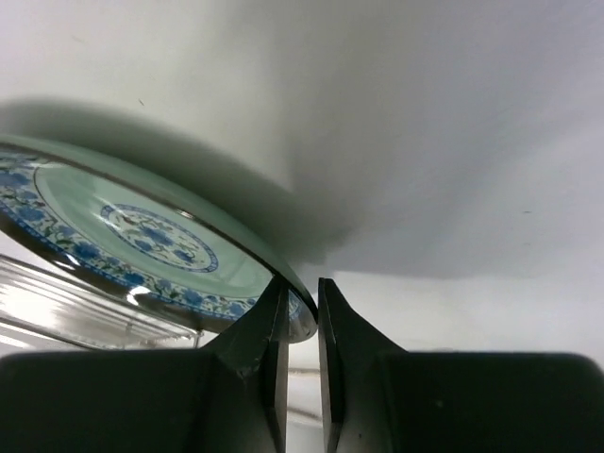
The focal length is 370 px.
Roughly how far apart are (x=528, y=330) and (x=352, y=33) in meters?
0.154

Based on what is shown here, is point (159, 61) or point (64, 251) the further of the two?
point (64, 251)

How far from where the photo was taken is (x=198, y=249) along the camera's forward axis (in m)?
0.140

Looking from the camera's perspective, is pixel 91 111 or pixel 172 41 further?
pixel 91 111

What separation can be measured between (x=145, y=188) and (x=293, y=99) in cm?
4.4

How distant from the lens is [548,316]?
146 millimetres

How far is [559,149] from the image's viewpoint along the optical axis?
0.078 meters

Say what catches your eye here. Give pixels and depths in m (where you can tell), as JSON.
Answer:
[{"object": "small teal patterned plate", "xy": [142, 237], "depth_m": 0.138}, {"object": "rack wire", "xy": [76, 312]}]

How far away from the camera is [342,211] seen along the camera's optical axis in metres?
0.117

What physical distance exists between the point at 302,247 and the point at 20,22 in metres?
0.102

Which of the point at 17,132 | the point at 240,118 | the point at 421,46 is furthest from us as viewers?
the point at 17,132

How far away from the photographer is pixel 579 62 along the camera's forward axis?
2.43 inches

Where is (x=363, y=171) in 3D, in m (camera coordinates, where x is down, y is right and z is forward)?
(-0.016, 0.015, 0.098)

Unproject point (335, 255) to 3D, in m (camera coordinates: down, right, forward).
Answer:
(0.009, 0.010, 0.144)

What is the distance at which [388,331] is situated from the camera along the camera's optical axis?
0.689ft

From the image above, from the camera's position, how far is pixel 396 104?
0.078 m

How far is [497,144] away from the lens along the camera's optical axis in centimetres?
8.1
